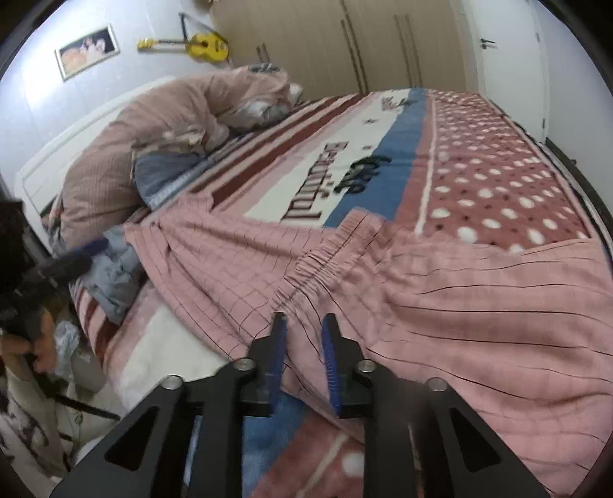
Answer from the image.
nearer of the surface at <340, 377> and the surface at <451, 326> ... surface at <340, 377>
the surface at <469, 206> z distance from camera (cm) ... 21
the surface at <225, 229> depth estimate (cm) ... 27
viewer distance to the surface at <372, 278> (cm) ... 15
